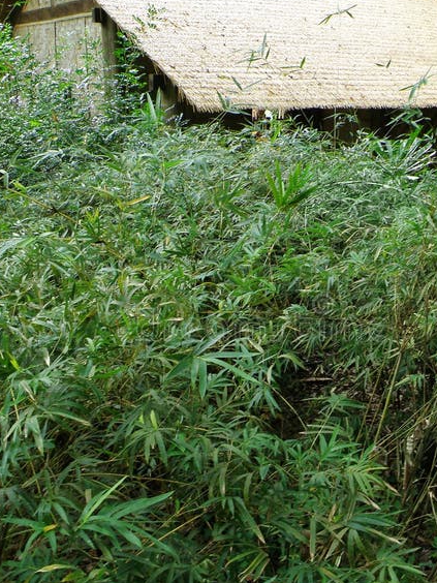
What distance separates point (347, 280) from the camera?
7.36 feet

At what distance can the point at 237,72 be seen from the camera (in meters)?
5.84

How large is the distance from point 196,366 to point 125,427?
7.2 inches

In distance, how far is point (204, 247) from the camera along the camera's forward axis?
7.51 ft

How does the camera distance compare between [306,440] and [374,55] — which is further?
[374,55]

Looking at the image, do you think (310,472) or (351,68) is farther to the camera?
(351,68)

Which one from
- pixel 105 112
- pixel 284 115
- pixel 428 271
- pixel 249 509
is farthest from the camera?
pixel 284 115

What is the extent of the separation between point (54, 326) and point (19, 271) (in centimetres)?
31

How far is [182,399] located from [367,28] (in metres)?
7.26

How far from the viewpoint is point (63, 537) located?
1.31 metres

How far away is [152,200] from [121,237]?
0.30 m

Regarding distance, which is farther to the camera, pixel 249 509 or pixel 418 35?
pixel 418 35

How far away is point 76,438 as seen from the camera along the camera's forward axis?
145 cm

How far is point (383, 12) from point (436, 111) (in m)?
1.60

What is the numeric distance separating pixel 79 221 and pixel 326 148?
1884 millimetres

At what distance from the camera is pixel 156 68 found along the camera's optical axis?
585 centimetres

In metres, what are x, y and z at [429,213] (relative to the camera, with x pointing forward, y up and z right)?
(2.29, 0.25, 0.68)

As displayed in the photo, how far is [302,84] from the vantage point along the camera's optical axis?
239 inches

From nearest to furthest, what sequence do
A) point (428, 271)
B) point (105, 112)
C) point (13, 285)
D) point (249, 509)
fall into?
point (249, 509) → point (13, 285) → point (428, 271) → point (105, 112)

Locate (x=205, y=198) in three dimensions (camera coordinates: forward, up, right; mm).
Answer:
(2438, 310, -44)

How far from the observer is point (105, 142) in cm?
404

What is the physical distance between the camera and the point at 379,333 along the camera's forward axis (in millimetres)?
2211

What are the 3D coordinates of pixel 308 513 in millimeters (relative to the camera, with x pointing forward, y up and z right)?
(1454, -456, 185)
